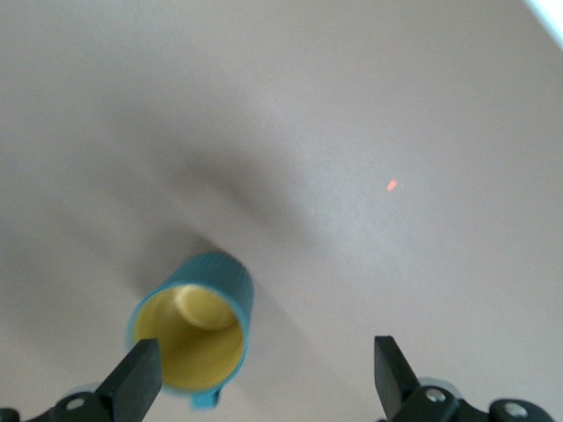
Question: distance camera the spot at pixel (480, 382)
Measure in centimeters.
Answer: It's about 34.1 cm away.

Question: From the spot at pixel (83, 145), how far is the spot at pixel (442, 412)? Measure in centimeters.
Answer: roughly 32.8 cm

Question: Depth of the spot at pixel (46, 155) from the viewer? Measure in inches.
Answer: The camera is 12.6 in from the spot at pixel (46, 155).

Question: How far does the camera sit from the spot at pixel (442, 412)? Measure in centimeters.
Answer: I'd say 9.5 cm.

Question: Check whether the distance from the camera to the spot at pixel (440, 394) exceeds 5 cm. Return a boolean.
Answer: true

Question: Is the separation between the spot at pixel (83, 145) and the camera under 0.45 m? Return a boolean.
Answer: true

